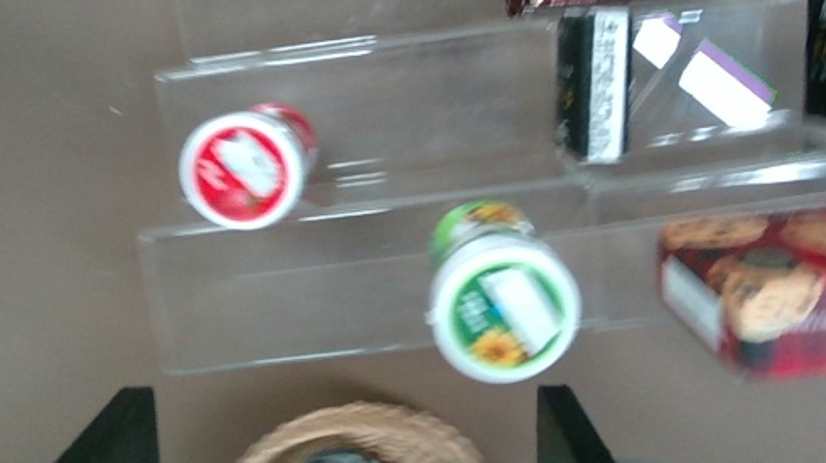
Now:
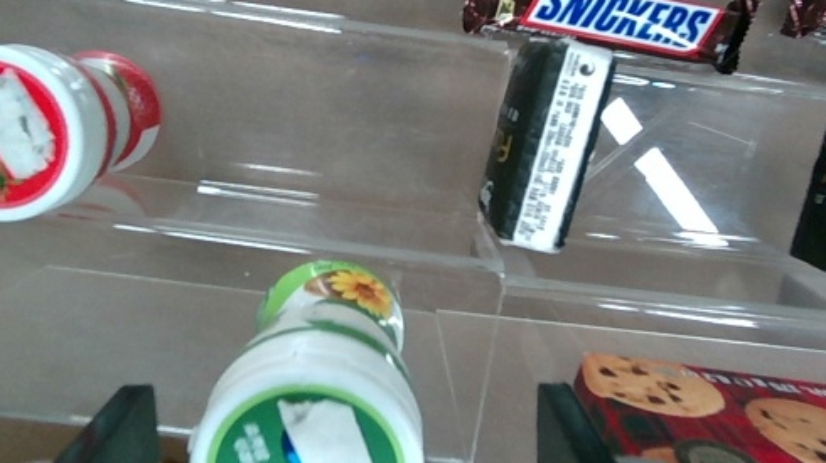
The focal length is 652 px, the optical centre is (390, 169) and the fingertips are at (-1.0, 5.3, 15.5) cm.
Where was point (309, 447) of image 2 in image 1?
[507, 297]
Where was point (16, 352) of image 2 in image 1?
[273, 320]
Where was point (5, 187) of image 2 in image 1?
[256, 205]
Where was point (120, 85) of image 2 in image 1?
[287, 122]
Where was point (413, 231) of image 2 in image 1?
[514, 172]
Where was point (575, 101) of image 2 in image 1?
[609, 53]
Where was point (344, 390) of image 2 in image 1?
[519, 261]
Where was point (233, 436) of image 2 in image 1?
[458, 304]
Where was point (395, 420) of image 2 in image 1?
[553, 272]
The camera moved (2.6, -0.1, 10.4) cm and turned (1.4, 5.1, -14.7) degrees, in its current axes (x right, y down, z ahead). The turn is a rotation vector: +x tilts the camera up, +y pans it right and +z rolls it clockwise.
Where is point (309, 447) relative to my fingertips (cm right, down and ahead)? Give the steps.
In image 1: (507, 297)
Lens distortion: small
Corrected for the turn = (507, 297) rotated by (-1.4, -5.1, 14.7) degrees = (411, 330)
Shift in y = 330 - 447 = -117 px
Pixels from centre = 330 - 169 = 161 px
Depth = (focal length · move down - pixels from centre · move ahead) / shift = (652 · (-0.1) - 161 · 10.4) / (-117) = (-65.2 - 1674.4) / (-117) = -1739.6 / (-117) = 14.9 cm
Right of the camera = (x - centre x) · depth / focal length = (309 - 390) · 14.9 / 652 = -1.9 cm
Down from the camera = (y - centre y) · depth / focal length = (447 - 169) · 14.9 / 652 = 6.4 cm
From the fingertips = (right, down, depth) - fingertips = (-1.9, 6.4, 14.9) - (-1.0, 5.3, 15.5) = (-0.9, 1.1, -0.6) cm
Between the fingers? yes
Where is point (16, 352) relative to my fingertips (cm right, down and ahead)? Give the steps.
In image 1: (273, 320)
Lens distortion: small
Corrected for the turn = (273, 320) rotated by (-1.4, -5.1, 14.7) degrees = (174, 297)
Shift in x = 174 - 16 = 158 px
Pixels from centre = 174 - 390 = -216 px
Depth = (focal length · move right - pixels from centre · move ahead) / shift = (652 · 2.6 - (-216) · 10.4) / 158 = (1695.2 - (-2246.4)) / 158 = 3941.6 / 158 = 24.9 cm
Right of the camera ≈ -14.4 cm
Down from the camera ≈ 7.1 cm
From the fingertips = (right, down, depth) - fingertips = (-14.4, 7.1, 24.9) - (-1.0, 5.3, 15.5) = (-13.4, 1.8, 9.4) cm
Between the fingers? no
